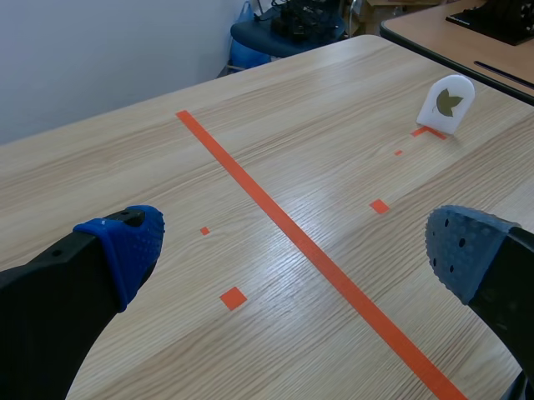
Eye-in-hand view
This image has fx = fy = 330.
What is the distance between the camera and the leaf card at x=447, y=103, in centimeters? About 49.9 cm.
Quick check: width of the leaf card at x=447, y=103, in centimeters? Something like 6.2 cm.
